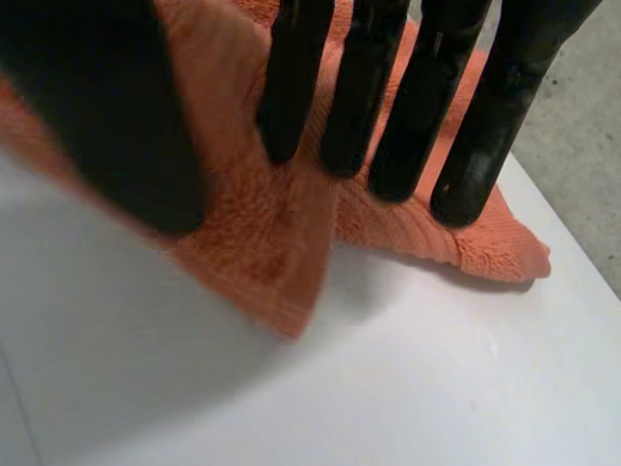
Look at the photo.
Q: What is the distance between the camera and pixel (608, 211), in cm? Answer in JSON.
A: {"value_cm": 49}
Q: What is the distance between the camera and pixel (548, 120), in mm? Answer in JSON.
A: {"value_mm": 512}
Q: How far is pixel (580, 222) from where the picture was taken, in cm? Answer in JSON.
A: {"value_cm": 51}
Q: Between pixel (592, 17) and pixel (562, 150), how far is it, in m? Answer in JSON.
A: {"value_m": 0.14}
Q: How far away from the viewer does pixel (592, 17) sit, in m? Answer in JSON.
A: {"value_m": 0.48}
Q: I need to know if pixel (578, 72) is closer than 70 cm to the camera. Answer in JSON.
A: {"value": true}
